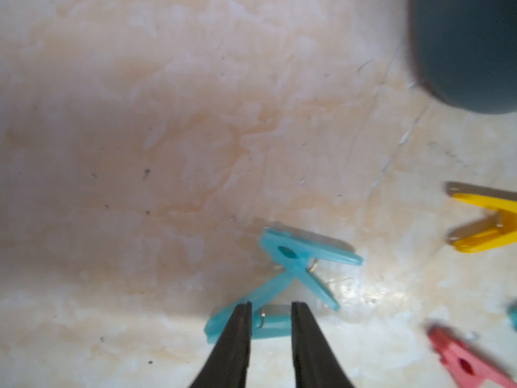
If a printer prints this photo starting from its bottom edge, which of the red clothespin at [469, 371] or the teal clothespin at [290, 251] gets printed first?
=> The red clothespin
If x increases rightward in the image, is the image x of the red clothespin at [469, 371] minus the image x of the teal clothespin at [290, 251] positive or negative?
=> Positive
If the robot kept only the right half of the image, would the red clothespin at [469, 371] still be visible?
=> Yes
